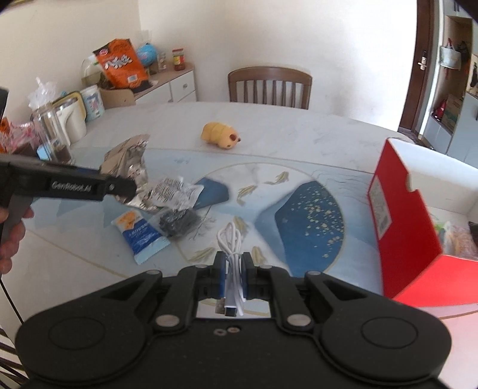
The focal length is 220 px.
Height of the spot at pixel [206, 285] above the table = 0.14 meters
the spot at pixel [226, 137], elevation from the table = 0.03 meters
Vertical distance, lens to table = 0.23 meters
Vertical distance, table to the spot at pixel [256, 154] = 0.00 meters
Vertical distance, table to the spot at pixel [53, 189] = 0.16 meters
